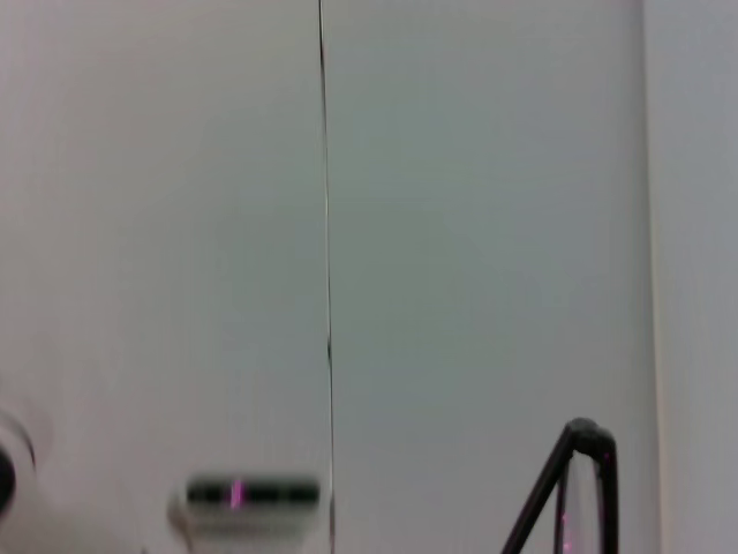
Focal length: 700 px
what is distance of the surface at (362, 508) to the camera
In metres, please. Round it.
0.75 m

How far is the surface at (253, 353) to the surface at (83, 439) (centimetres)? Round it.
19 cm

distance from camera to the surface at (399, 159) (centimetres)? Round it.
74 cm

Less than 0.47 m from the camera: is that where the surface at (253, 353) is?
no

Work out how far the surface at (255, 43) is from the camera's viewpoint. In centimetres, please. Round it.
73 cm

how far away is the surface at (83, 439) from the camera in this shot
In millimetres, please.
731 mm

